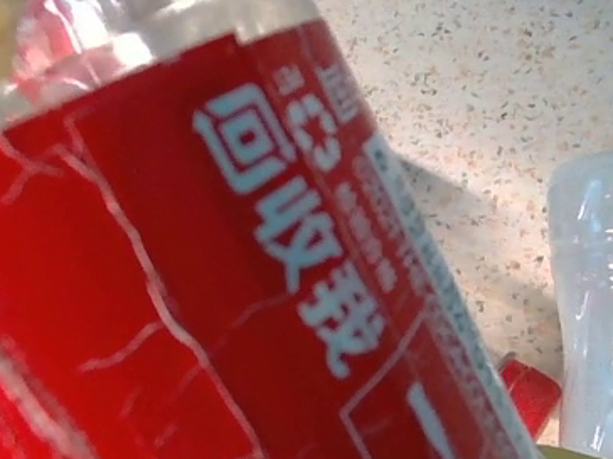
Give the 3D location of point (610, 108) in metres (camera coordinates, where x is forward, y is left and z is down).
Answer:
(0.238, -0.110, -0.044)

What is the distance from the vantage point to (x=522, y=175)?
0.247 m

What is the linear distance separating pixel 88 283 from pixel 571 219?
0.537 feet

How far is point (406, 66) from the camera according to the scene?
27.8 cm

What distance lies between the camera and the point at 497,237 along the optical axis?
246mm

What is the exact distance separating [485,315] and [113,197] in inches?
8.41

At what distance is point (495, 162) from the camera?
0.828ft

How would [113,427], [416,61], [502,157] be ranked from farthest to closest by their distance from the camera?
[416,61] > [502,157] > [113,427]

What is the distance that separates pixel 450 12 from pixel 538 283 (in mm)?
118

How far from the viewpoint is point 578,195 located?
0.179m

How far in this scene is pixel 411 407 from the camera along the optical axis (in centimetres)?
5.3

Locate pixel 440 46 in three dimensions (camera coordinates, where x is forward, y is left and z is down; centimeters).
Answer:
(27.3, -5.5, -7.6)

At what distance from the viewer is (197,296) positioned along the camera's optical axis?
47mm

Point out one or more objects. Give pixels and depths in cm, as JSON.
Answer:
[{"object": "red-labelled bottle", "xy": [150, 380], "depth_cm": 4.5}]

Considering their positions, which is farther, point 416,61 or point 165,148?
point 416,61

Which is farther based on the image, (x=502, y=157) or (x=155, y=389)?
(x=502, y=157)

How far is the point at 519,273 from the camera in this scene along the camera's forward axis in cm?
24.0

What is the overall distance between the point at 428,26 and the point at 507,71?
0.041 m
